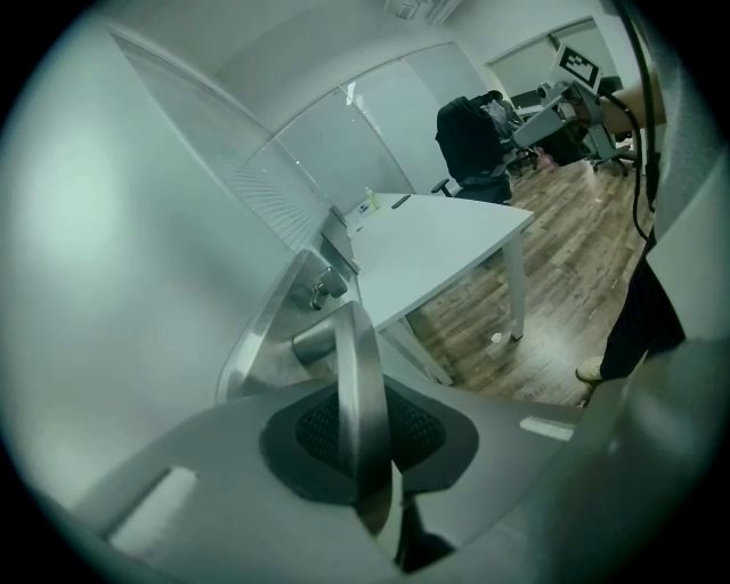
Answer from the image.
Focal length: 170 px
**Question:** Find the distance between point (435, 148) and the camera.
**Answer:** Approximately 2010 millimetres.

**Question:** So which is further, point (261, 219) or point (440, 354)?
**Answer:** Point (440, 354), by depth.

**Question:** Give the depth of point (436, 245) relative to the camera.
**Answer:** Maybe 540 millimetres.

